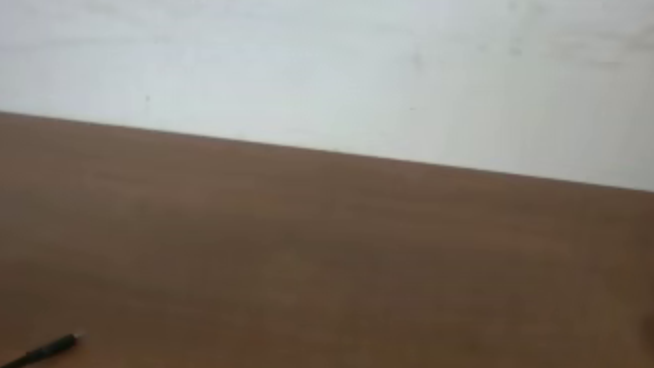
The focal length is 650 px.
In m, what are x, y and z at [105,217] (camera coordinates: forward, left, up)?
(0.531, 0.171, -0.027)

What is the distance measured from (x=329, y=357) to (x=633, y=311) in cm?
21.1

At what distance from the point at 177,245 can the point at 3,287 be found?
11.3 cm

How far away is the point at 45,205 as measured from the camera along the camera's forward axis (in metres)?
0.547

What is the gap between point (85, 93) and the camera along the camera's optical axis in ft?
2.317

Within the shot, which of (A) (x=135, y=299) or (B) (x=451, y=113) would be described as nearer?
(A) (x=135, y=299)

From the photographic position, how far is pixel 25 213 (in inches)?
21.10

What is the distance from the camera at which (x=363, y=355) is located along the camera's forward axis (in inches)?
14.90

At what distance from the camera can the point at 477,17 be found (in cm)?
56.9

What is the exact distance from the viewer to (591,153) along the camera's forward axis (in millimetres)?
587

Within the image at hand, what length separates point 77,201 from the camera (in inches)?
21.86

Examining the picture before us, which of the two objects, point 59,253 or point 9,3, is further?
point 9,3

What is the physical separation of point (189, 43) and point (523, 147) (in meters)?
0.335

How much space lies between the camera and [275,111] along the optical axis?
65.7 cm

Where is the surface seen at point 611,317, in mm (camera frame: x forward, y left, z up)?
(410, -190, -89)

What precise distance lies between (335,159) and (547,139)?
20.4cm

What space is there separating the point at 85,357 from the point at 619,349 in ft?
1.041

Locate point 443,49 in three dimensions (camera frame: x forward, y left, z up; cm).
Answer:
(58.8, -10.7, 12.2)

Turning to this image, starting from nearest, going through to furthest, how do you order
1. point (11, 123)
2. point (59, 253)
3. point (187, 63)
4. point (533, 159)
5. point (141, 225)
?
point (59, 253), point (141, 225), point (533, 159), point (187, 63), point (11, 123)

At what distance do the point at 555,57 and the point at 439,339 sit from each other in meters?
0.301

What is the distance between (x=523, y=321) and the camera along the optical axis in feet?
1.333

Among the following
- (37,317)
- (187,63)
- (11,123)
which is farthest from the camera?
(11,123)
